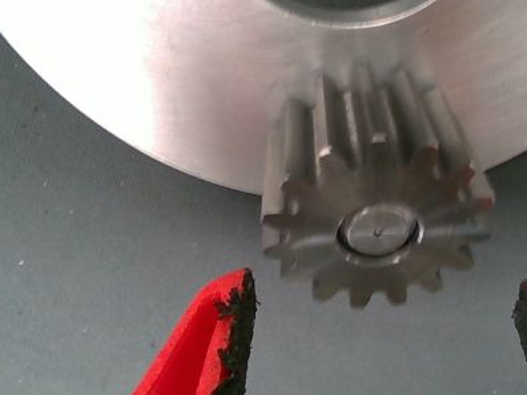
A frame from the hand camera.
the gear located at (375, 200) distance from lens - 82 mm
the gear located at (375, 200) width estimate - 37 mm
